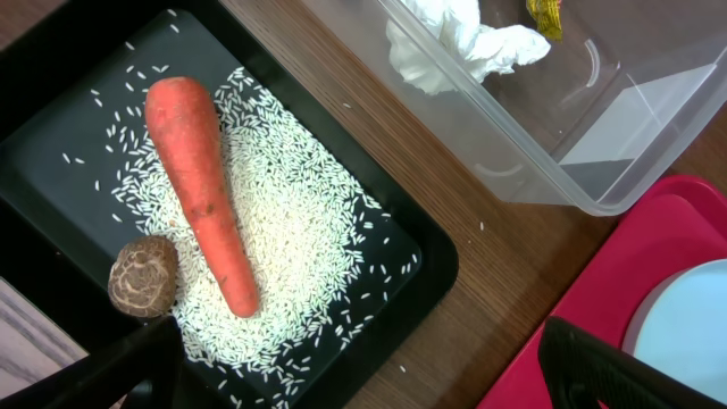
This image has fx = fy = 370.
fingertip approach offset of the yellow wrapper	22 cm.
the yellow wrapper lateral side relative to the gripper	Right.
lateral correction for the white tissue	8 cm right.
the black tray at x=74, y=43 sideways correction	17 cm left.
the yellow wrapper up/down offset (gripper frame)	8 cm up.
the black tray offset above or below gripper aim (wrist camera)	6 cm up.
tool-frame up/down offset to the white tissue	6 cm up.
